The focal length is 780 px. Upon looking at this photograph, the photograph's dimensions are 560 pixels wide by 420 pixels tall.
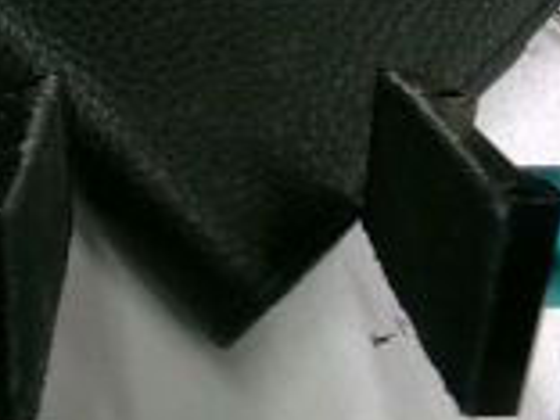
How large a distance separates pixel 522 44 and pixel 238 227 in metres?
0.067

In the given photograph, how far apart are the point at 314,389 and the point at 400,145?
0.040m

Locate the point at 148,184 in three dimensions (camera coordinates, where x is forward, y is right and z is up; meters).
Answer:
(0.106, -0.018, 0.003)

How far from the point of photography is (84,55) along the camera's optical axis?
104 mm

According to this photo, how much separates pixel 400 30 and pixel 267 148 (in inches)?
1.37

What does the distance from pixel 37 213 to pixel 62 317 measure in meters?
0.033

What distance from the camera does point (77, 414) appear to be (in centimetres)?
10.3

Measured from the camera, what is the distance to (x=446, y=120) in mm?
89

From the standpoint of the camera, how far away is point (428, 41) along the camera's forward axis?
130 mm

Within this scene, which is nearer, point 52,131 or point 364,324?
point 52,131

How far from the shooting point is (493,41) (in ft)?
0.453

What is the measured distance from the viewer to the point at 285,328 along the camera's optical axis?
11.8 centimetres

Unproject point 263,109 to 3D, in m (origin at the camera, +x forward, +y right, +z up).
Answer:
(0.114, -0.003, 0.015)

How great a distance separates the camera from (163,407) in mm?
107

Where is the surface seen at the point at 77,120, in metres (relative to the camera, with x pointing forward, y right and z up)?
(0.099, -0.027, 0.012)

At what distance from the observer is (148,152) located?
105 millimetres

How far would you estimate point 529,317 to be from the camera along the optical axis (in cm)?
8.1

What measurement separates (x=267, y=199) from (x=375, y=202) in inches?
0.62

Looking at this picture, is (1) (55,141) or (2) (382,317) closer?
(1) (55,141)
